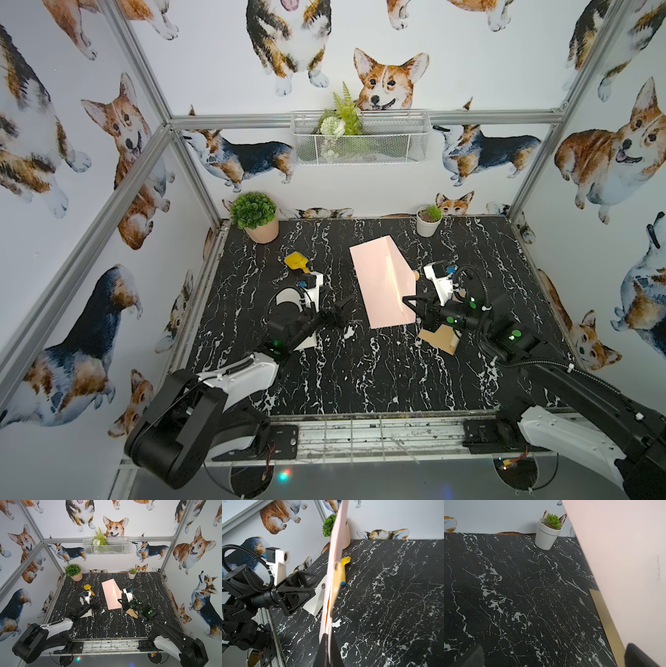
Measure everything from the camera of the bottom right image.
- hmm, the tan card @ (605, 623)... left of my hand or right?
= right
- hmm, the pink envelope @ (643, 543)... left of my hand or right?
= right
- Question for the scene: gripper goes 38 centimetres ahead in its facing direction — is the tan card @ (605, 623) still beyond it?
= no
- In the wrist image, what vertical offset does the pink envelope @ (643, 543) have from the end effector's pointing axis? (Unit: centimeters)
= up 5.1
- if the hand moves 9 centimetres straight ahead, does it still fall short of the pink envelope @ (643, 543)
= no
